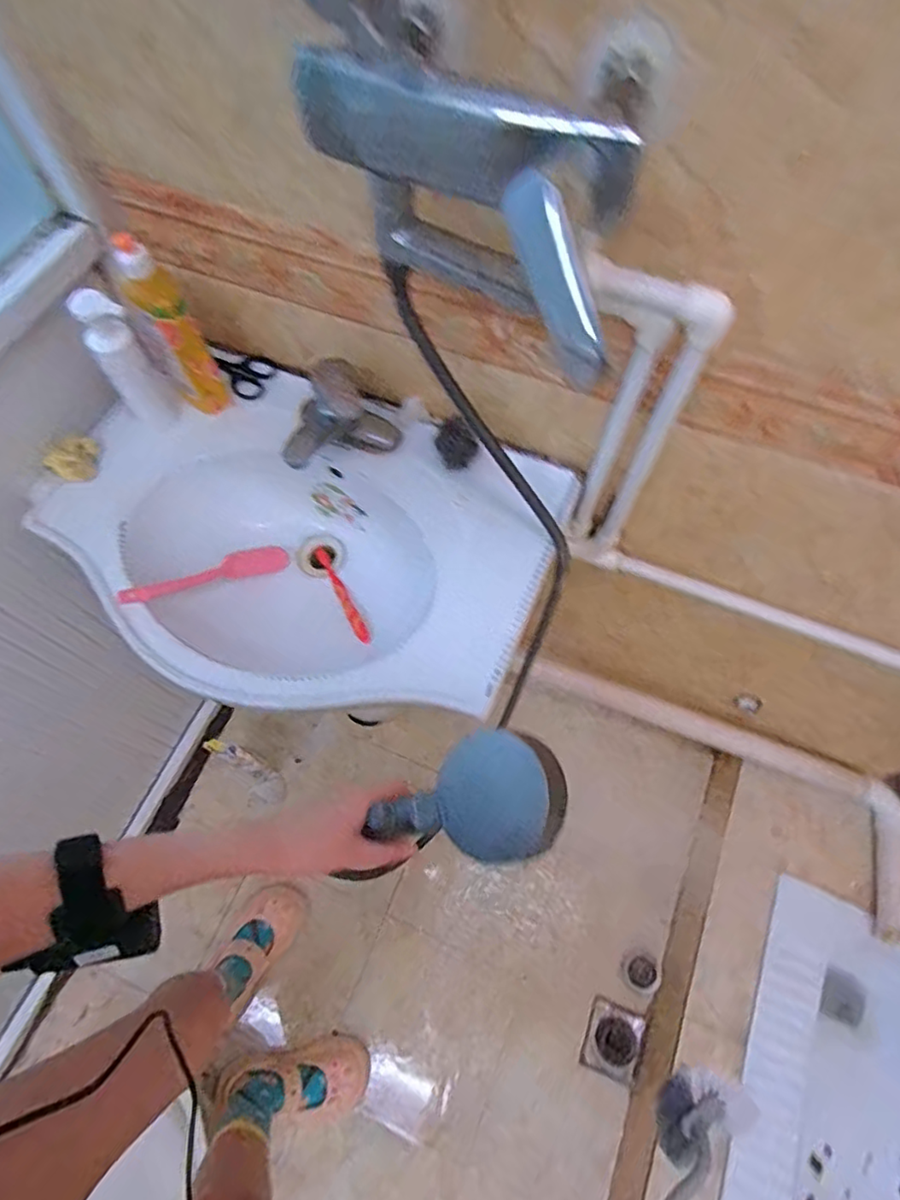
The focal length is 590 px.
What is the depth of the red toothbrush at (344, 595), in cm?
77.6
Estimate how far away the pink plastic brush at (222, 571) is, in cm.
73.7
